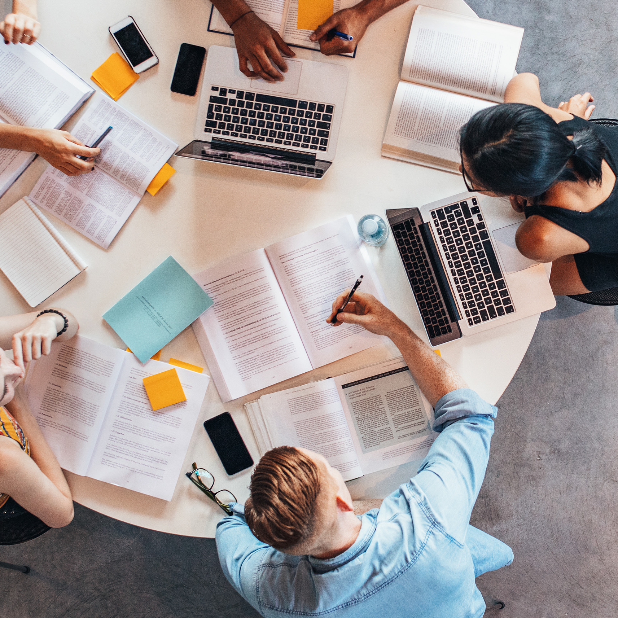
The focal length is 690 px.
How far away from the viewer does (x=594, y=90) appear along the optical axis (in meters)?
2.76

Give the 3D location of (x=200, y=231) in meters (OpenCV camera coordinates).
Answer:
(-0.29, -0.21, 1.84)

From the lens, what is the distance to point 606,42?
2741 millimetres

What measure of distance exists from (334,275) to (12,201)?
35.3 inches

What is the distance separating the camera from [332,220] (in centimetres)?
186

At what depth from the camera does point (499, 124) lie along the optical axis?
160 centimetres

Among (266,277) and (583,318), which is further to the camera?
(583,318)

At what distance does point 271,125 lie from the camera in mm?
1831

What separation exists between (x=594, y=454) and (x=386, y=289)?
144 cm

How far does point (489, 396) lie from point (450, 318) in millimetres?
232

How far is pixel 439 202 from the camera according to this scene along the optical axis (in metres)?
1.85

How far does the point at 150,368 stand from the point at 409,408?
686mm

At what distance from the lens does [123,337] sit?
1816 millimetres

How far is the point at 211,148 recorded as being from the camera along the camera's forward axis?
1.84 meters

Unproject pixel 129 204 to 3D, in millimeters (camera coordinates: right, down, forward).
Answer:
(-482, -280, 1813)

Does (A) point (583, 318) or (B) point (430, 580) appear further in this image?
(A) point (583, 318)

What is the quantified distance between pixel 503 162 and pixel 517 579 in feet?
6.17

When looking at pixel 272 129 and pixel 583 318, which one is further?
pixel 583 318

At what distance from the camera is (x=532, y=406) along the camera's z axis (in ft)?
9.29

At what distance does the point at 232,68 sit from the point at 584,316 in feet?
5.77

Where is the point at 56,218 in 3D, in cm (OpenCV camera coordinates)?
(-68, -24, 181)
